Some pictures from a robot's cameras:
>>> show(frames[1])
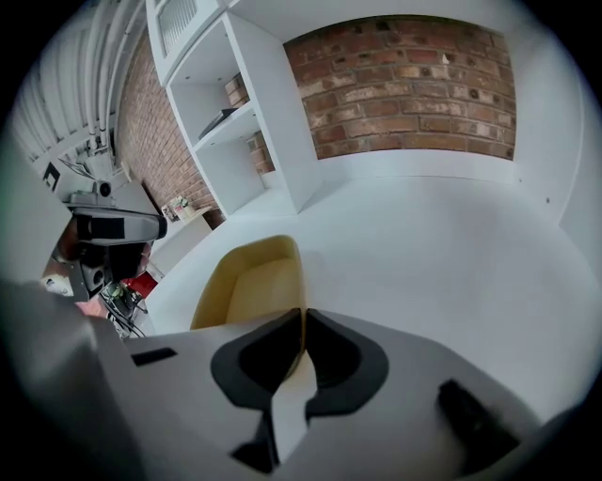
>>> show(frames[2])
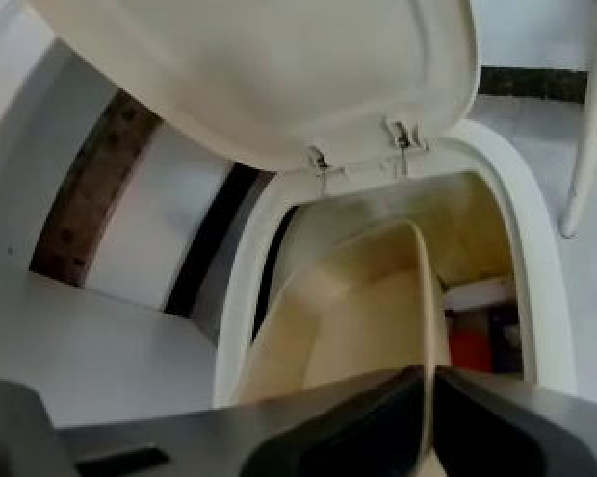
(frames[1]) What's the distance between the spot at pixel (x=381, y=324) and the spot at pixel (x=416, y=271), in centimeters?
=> 8.1
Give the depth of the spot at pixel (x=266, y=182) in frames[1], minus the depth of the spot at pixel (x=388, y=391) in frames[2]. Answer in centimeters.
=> 49.7
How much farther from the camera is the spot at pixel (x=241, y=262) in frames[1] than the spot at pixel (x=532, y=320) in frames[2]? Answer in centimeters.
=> 10.2
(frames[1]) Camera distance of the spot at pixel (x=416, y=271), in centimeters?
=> 14.6
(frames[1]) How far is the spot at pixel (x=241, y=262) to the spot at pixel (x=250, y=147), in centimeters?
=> 61.7
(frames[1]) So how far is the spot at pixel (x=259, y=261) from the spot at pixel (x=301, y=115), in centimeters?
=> 41.6
